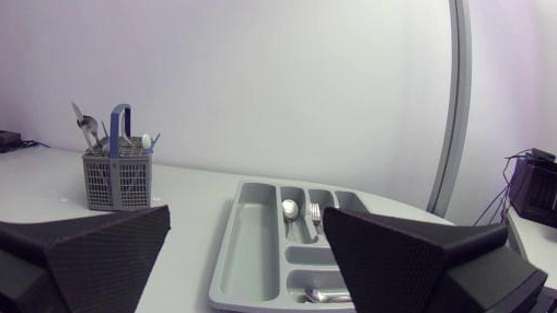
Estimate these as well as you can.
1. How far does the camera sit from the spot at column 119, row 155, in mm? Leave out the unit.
409
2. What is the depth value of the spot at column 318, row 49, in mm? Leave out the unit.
749
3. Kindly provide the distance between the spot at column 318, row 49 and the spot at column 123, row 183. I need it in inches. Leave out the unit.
26.8
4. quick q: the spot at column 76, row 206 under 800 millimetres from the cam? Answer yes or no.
yes
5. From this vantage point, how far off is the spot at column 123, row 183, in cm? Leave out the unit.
42.0
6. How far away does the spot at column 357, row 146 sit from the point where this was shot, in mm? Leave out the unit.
825
